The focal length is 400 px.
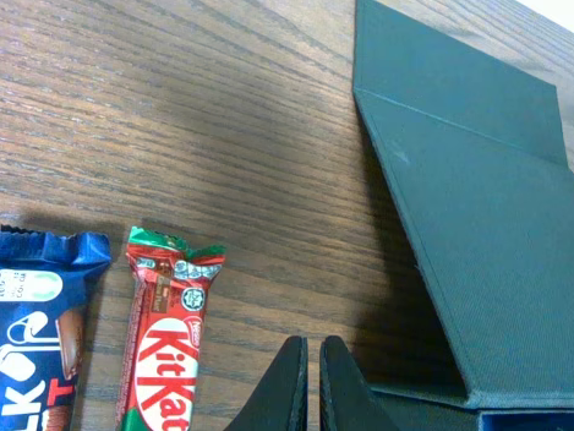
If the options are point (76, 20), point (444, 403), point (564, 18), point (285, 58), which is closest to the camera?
point (444, 403)

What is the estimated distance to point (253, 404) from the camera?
6.2 centimetres

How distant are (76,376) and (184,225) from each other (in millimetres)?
71

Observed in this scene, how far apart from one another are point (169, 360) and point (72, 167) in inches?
3.55

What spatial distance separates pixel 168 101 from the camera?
0.20 m

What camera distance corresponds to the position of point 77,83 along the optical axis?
0.593 feet

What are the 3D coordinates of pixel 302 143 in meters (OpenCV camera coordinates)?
(0.009, -0.039, 0.218)

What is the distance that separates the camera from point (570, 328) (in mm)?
163

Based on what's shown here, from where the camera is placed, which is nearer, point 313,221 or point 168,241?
point 168,241

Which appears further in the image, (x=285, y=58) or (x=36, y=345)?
(x=285, y=58)

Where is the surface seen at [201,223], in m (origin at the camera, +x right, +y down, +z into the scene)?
(-0.039, 0.004, 0.185)

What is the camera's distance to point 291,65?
0.751 ft

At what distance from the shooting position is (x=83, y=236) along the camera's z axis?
0.15 m

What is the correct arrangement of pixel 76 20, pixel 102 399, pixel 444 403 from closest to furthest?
1. pixel 444 403
2. pixel 102 399
3. pixel 76 20

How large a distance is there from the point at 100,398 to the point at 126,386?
1.9 centimetres

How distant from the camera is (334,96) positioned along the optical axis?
235mm

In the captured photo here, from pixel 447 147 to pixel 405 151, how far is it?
0.134 feet

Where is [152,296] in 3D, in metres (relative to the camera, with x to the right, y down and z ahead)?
(-0.050, 0.030, 0.151)

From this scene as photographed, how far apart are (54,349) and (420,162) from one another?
0.18 meters

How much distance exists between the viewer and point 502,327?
0.15 meters

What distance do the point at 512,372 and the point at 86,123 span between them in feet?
0.64

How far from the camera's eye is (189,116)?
0.20 meters

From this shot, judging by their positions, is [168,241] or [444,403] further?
[168,241]
